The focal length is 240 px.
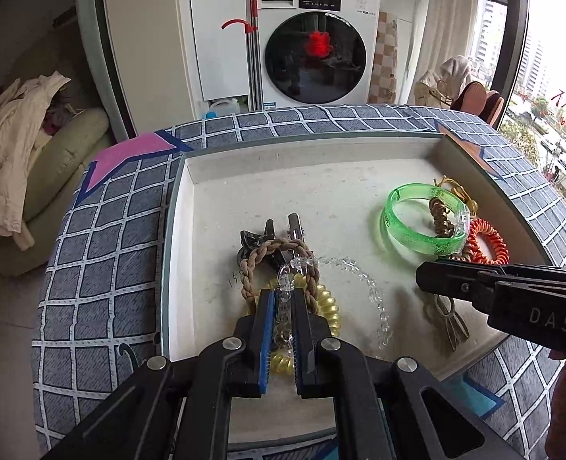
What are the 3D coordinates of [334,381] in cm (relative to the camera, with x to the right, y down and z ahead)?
(1.5, 4.4, 6.1)

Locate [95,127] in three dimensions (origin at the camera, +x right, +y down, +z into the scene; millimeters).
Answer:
(-678, -374, 633)

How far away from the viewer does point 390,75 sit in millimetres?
1055

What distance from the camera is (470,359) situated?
0.283ft

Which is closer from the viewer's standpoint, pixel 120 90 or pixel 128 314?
pixel 128 314

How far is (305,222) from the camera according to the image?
5.93 inches

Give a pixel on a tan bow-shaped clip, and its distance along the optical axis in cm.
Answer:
[451, 322], 9.7 cm

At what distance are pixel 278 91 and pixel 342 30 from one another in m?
0.447

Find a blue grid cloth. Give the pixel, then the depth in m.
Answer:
(113, 247), 0.145 m

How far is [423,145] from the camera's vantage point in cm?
20.0

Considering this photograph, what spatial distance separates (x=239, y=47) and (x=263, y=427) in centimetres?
122.4

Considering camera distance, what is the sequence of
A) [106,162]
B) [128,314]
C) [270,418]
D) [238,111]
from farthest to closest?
[238,111], [106,162], [128,314], [270,418]

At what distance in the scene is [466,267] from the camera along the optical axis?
0.089 meters

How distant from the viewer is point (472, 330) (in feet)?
0.309

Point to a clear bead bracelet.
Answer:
[360, 276]

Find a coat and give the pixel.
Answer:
(14, 152)

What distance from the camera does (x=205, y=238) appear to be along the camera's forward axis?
0.476ft

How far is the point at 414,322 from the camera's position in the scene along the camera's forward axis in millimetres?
103

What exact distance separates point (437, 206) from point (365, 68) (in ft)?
3.944

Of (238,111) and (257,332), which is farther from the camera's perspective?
(238,111)

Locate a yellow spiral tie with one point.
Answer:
(328,306)

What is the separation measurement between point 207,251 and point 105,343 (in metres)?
0.085

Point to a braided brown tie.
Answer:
(249, 280)
